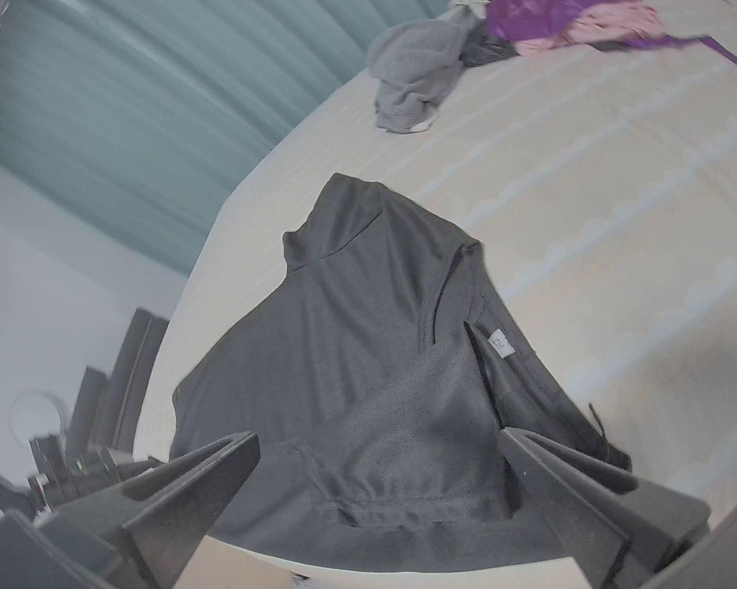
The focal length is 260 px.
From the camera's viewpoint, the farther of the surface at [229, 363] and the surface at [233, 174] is the surface at [233, 174].
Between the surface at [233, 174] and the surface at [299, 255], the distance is 1695 millimetres.
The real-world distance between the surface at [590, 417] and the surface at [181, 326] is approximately 943 millimetres.
